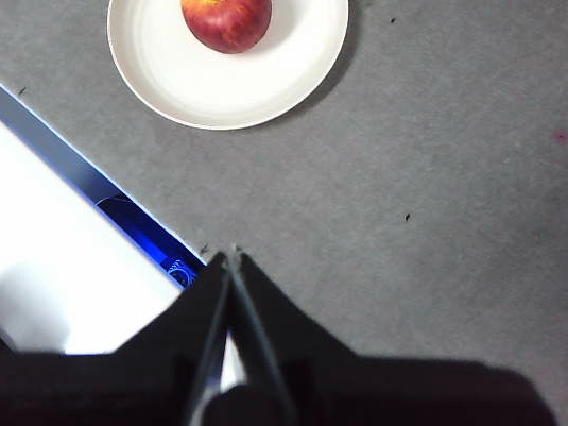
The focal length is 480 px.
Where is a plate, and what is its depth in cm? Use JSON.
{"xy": [205, 88], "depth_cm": 40.7}
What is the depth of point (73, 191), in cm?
40.8
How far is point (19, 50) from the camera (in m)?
0.438
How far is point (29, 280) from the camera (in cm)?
39.7
